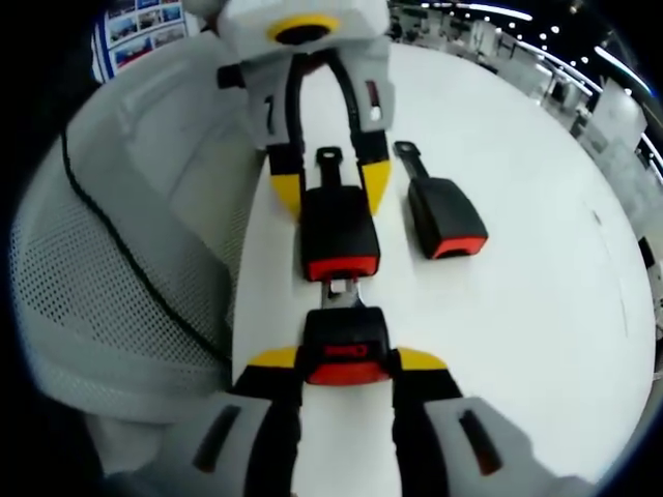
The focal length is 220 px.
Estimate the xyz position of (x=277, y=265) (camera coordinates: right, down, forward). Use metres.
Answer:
(-0.047, 0.009, 0.164)

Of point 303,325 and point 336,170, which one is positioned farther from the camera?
point 336,170

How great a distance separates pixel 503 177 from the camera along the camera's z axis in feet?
0.714

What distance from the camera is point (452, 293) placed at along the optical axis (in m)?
0.151

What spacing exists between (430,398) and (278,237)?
6.13 inches

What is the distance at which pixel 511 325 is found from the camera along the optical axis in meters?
0.134

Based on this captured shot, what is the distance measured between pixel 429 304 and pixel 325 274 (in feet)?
0.256

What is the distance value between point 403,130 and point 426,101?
6.19 inches

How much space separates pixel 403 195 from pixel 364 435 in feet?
0.659

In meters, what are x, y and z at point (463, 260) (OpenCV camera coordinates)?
(0.105, 0.005, 0.163)

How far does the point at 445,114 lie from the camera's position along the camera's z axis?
0.294 meters

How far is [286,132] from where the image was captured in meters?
0.122

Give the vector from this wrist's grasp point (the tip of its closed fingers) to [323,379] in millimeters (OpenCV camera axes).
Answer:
(-12, 7, -19)

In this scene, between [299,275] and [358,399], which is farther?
[299,275]

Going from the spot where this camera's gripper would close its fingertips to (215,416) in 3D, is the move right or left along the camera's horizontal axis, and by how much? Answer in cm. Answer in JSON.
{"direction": "left", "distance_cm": 4.2}

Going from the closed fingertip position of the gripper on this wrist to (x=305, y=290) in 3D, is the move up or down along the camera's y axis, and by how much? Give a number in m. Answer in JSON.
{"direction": "up", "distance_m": 0.036}

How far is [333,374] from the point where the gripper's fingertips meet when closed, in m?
0.021

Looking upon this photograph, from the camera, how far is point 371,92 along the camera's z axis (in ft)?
0.351

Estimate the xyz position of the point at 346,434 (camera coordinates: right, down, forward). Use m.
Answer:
(0.005, 0.117, 0.107)

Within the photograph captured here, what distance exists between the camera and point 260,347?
136mm

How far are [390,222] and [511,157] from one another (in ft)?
0.893

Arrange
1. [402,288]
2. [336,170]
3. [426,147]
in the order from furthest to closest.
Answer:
[426,147] → [336,170] → [402,288]

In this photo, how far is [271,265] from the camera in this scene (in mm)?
164

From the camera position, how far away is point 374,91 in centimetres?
10.6

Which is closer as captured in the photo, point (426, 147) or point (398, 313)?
point (398, 313)

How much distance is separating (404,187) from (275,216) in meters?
0.125

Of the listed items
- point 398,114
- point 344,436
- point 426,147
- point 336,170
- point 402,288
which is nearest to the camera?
point 344,436
